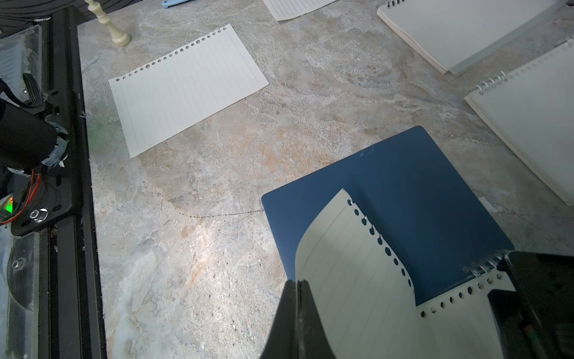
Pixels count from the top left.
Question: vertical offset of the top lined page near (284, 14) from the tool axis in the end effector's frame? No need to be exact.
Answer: 17 cm up

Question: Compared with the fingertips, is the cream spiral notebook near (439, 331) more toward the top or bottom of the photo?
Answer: bottom

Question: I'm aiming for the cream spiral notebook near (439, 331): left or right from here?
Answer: right

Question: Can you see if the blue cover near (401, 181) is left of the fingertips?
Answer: nope

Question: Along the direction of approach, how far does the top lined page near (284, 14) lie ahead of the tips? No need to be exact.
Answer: 36 cm

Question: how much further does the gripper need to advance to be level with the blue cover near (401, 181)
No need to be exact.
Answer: 14 cm

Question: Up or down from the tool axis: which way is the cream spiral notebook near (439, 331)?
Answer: down

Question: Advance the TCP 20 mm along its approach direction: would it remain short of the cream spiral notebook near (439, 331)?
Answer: yep

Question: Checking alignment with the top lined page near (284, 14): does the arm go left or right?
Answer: left

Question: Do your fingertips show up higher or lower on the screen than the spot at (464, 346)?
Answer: higher

